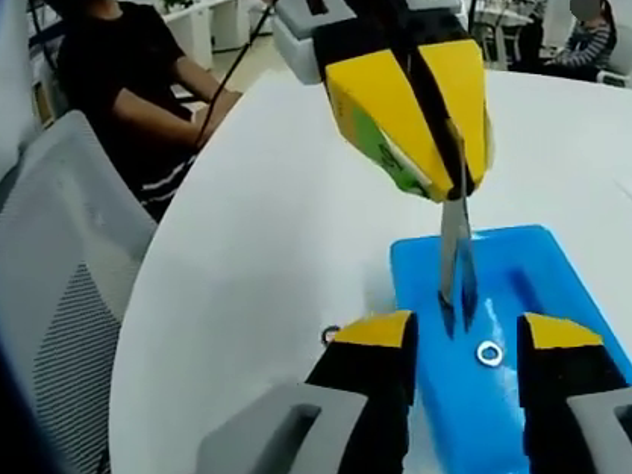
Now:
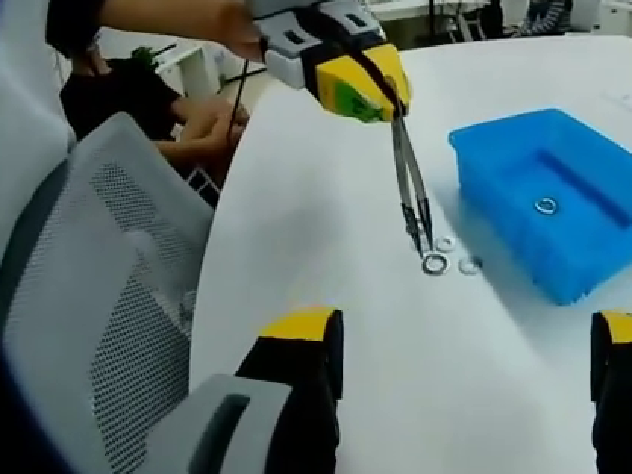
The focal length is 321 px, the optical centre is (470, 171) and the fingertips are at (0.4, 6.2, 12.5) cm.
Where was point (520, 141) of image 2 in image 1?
[494, 255]
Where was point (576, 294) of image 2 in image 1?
out of view
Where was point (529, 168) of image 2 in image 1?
[494, 292]
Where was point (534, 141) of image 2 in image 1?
[510, 258]
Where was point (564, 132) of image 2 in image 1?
[543, 257]
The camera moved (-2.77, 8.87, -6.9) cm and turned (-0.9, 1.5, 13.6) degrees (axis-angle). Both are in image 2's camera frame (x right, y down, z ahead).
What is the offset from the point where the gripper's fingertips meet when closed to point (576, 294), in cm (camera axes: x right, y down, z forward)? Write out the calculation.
Match in image 1: out of view, so can't triangulate
Depth ≈ 17.9 cm
Right of the camera ≈ 6.5 cm
Down from the camera ≈ 7.6 cm
From the fingertips = (right, down, depth) - fingertips = (6.5, 7.6, 17.9) - (0.4, 6.2, 12.5) = (6.1, 1.4, 5.4) cm
If I closed now, would that point be between the fingertips? no
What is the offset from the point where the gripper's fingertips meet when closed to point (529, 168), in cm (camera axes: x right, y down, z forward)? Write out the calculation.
Match in image 1: (494, 292)
Lens distortion: small
Without the rotation = (494, 292) rotated by (0.9, -1.5, -13.6) degrees = (512, 278)
Disparity in y = 278 - 168 = 110 px
Pixels from centre = 278 - 171 = 107 px
Depth = (focal length × move down - pixels from centre × move ahead) / disparity = (321 × 8.87 - 107 × (-6.9)) / 110 = (2847.27 - (-738.3)) / 110 = 3585.57 / 110 = 32.6 cm
Right of the camera = (x - centre x) × depth / focal length = (529 - 470) × 32.6 / 321 = 6.0 cm
Down from the camera = (y - centre y) × depth / focal length = (168 - 171) × 32.6 / 321 = -0.3 cm
From the fingertips = (right, down, depth) - fingertips = (6.0, -0.3, 32.6) - (0.4, 6.2, 12.5) = (5.6, -6.5, 20.1) cm
If I closed now, would that point be between the fingertips? no
